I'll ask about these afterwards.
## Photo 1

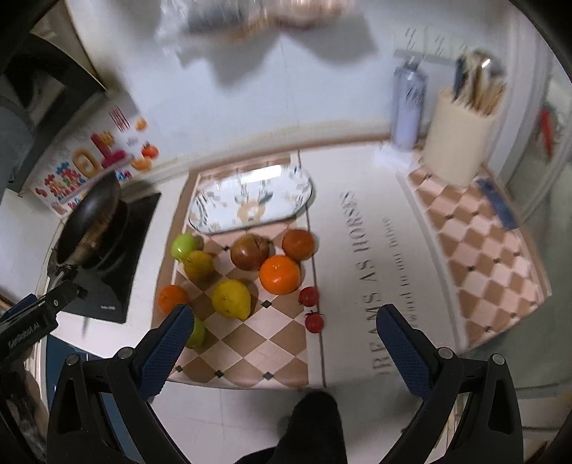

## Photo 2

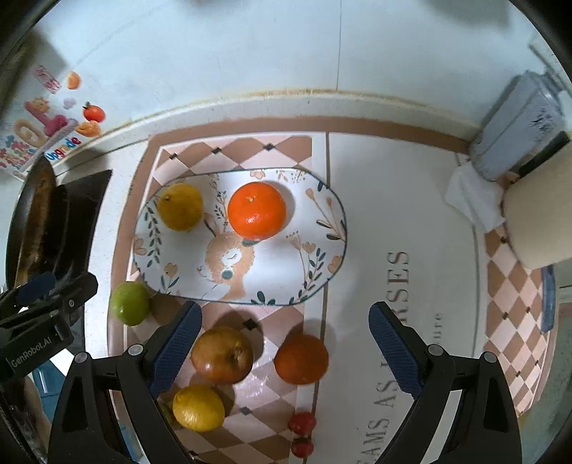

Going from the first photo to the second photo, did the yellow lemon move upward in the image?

yes

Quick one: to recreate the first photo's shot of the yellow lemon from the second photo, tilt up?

yes

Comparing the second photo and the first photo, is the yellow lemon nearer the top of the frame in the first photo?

no

